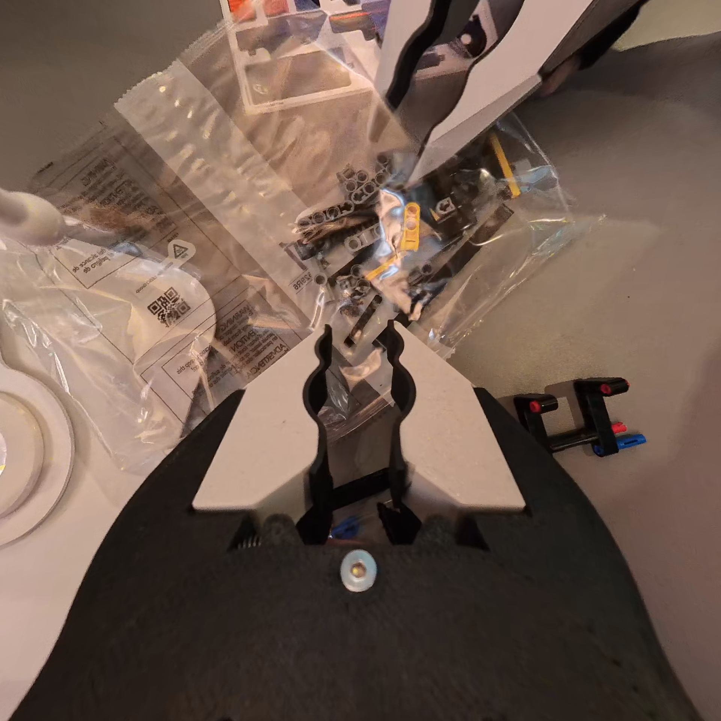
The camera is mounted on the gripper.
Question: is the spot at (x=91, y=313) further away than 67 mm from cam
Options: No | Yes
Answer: Yes

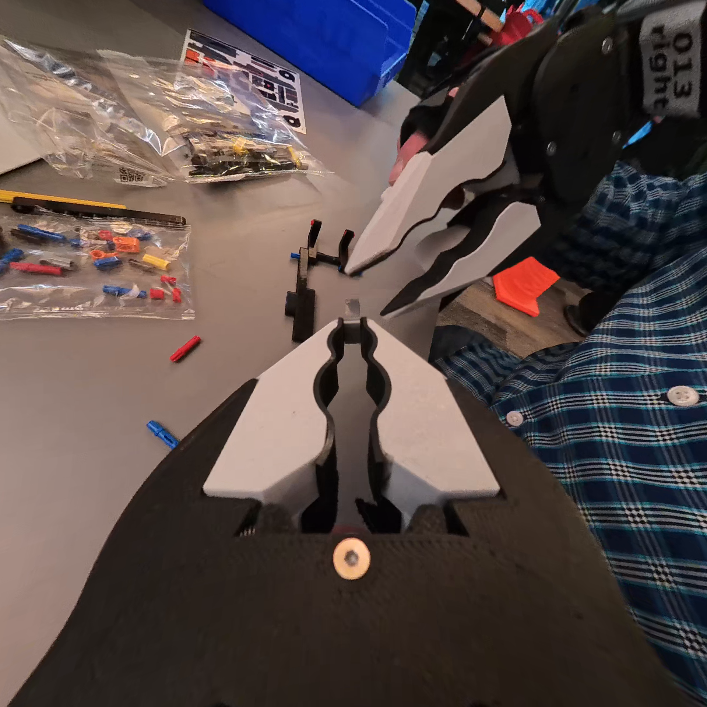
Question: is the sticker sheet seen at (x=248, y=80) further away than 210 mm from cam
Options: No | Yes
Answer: Yes

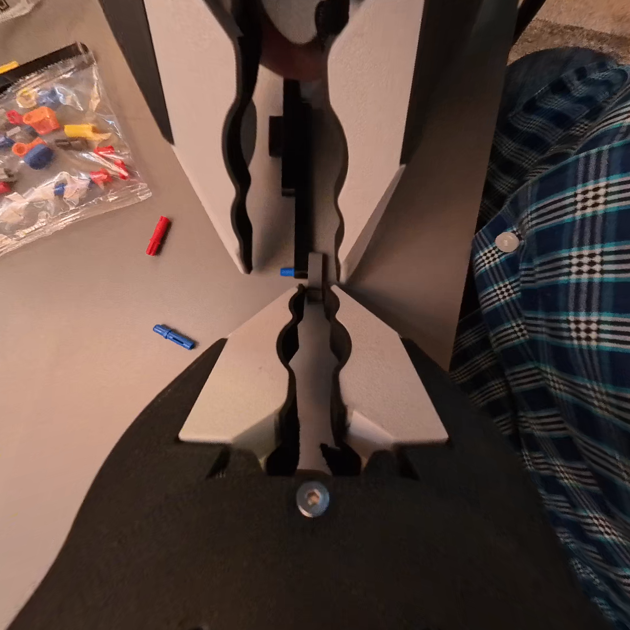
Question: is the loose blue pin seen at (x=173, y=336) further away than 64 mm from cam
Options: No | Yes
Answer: Yes

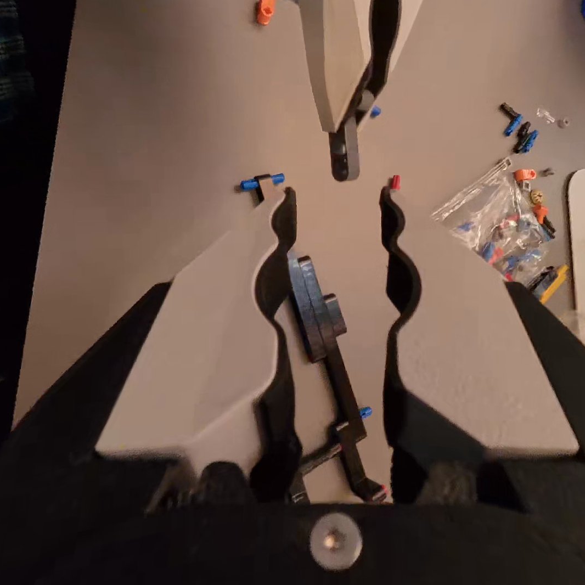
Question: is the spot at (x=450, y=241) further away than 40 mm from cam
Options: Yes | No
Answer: Yes

